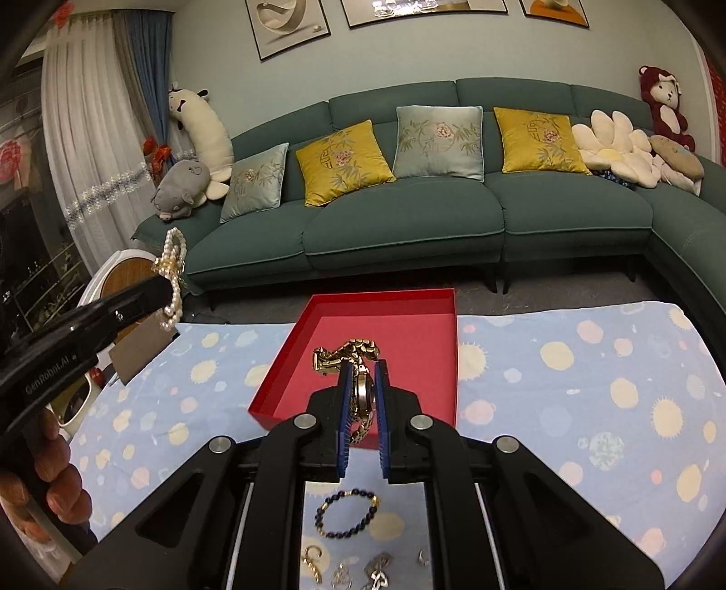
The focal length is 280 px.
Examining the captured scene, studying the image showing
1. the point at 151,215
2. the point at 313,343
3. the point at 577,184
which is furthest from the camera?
the point at 151,215

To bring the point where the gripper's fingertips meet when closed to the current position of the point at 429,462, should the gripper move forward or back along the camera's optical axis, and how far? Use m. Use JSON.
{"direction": "back", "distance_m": 0.062}

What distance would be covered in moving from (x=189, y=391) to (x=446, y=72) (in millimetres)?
1763

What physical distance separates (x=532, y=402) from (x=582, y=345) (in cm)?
13.2

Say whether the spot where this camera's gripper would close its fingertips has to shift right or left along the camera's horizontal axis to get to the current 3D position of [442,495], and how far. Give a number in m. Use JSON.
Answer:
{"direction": "right", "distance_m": 0.017}

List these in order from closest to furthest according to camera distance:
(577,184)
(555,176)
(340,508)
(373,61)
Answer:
(340,508), (577,184), (555,176), (373,61)

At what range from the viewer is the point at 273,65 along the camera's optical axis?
49.27 inches

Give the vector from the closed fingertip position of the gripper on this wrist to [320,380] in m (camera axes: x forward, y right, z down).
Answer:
(0.256, -0.063, 0.086)

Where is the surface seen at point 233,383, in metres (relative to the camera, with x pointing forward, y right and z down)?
(0.411, -0.215, 0.147)

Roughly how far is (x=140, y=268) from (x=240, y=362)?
1006mm

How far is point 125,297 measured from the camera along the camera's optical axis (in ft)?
0.343

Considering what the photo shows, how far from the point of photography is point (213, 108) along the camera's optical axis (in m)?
1.452

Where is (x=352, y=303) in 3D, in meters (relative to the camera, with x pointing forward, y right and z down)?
(0.469, -0.018, 0.016)

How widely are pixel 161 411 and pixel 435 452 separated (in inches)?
20.69

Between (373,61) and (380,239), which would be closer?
(380,239)

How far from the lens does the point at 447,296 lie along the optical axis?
41.6 cm

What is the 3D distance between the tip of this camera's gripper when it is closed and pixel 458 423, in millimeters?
216

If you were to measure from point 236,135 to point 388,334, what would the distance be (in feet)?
6.080

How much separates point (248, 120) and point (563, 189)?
1.830m

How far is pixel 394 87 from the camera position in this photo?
1.200m

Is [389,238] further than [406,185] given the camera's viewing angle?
No

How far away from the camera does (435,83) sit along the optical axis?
1.143 meters

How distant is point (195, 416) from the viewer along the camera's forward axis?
362mm

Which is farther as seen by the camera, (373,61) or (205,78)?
(205,78)

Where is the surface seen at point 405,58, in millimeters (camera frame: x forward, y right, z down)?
(1136, 238, -1323)

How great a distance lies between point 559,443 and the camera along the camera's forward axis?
8.52 inches

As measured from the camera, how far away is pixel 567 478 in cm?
18.0
